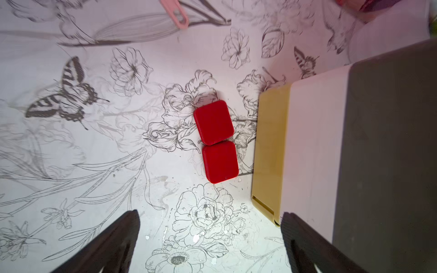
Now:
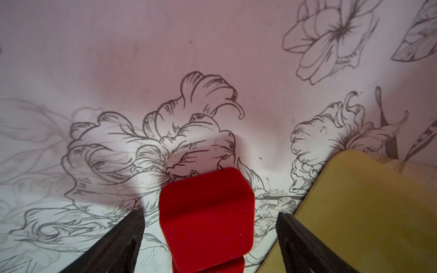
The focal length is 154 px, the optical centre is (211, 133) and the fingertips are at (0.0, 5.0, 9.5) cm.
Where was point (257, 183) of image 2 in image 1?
[231, 112]
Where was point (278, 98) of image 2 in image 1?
[226, 75]
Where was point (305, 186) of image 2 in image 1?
[254, 114]
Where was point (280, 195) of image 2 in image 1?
[244, 119]
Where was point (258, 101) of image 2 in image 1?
[219, 76]
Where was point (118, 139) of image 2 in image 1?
[178, 93]
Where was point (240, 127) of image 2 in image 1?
[216, 87]
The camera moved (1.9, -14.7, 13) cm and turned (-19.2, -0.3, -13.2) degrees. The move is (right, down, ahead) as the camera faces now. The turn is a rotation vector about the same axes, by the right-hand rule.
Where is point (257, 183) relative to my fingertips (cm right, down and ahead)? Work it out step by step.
In image 1: (231, 112)
Lens distortion: small
With the camera's turn undone = (231, 112) rotated by (19.2, 0.3, 13.2) degrees = (245, 61)
Shift in y = 61 - 183 = -122 px
Pixels from centre = 61 - 133 = -72 px
Depth = (focal length · move down - pixels from centre · move ahead) / shift = (154 · (-14.7) - (-72) · 13) / (-122) = (-2263.8 - (-936)) / (-122) = -1327.8 / (-122) = 10.9 cm
Right of the camera ≈ 3.2 cm
Down from the camera ≈ 3.3 cm
From the fingertips = (right, down, depth) - fingertips = (3.2, 3.3, 10.9) - (0.0, 5.0, 9.5) = (3.2, -1.7, 1.4) cm
Would the fingertips close on that exact spot? no
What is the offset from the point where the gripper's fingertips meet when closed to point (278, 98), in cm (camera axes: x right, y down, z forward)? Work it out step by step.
In image 1: (226, 75)
Lens distortion: small, but non-square pixels can throw off triangulation
Depth ≈ 8.7 cm
Right of the camera = (x - centre x) · depth / focal length = (278 - 211) · 8.7 / 154 = 3.8 cm
Down from the camera = (y - centre y) · depth / focal length = (98 - 133) · 8.7 / 154 = -2.0 cm
From the fingertips = (right, down, depth) - fingertips = (3.8, -2.0, 8.7) - (0.0, 5.0, 9.5) = (3.8, -7.0, -0.8) cm
Would the fingertips close on that exact spot? no
